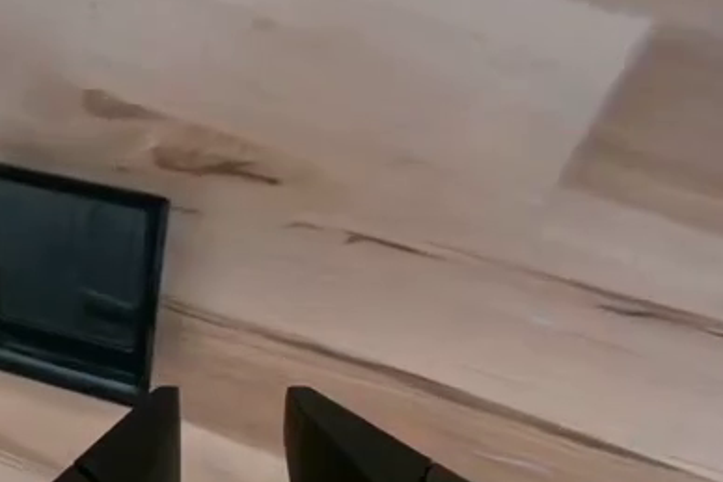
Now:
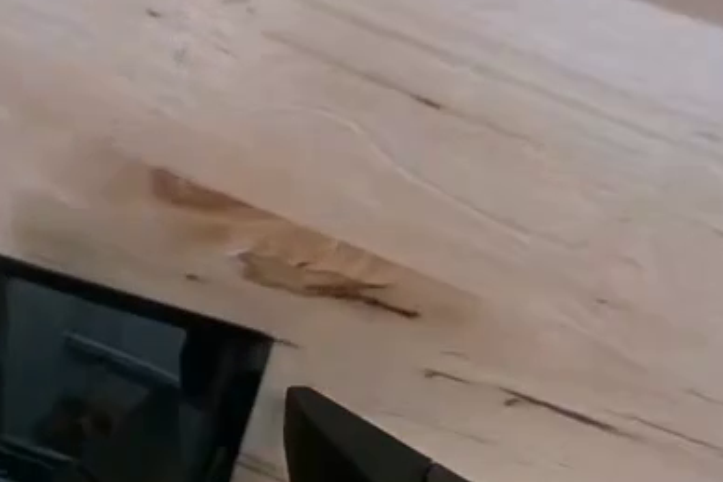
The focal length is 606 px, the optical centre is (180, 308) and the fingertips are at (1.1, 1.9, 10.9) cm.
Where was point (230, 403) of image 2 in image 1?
[152, 258]
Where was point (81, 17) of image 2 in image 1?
out of view
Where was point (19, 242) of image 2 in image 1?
out of view
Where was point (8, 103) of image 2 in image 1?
out of view
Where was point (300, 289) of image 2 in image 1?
[196, 170]
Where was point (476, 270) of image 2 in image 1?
[313, 145]
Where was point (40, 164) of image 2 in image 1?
[6, 93]
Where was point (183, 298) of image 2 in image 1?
[115, 183]
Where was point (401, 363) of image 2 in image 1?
[271, 218]
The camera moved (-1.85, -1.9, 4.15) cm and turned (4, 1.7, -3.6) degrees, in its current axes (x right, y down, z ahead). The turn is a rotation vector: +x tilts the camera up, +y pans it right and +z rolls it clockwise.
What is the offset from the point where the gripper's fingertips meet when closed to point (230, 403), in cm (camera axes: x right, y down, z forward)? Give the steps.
Match in image 1: (152, 258)
Lens distortion: small
With the camera's turn undone = (152, 258) rotated by (-4, -1.7, 3.6) degrees = (136, 298)
Disparity in y = 298 − 403 = -105 px
Pixels from centre = 298 − 308 = -10 px
Depth = (focal length × move down − pixels from centre × move ahead) ÷ disparity = (606 × (-1.9) − (-10) × 4.15) ÷ (-105) = (-1151.4 − (-41.5)) ÷ (-105) = -1109.9 ÷ (-105) = 10.6 cm
Right of the camera = (x − centre x) × depth ÷ focal length = (230 − 180) × 10.6 ÷ 606 = 0.9 cm
Down from the camera = (y − centre y) × depth ÷ focal length = (403 − 308) × 10.6 ÷ 606 = 1.7 cm
From the fingertips = (right, down, depth) − fingertips = (0.9, 1.7, 10.6) − (1.1, 1.9, 10.9) = (-0.2, -0.2, -0.3) cm
Is that point where the fingertips would close? yes
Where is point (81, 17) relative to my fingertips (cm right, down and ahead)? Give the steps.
Match in image 1: out of view, so can't triangulate
Depth by eye ≈ 9.5 cm
Right of the camera = (x − centre x) × depth ÷ focal length = (81 − 180) × 9.5 ÷ 606 = -1.6 cm
Down from the camera = (y − centre y) × depth ÷ focal length = (17 − 308) × 9.5 ÷ 606 = -4.6 cm
From the fingertips = (right, down, depth) − fingertips = (-1.6, -4.6, 9.5) − (1.1, 1.9, 10.9) = (-2.7, -6.5, -1.4) cm
Is that point where the fingertips would close? no
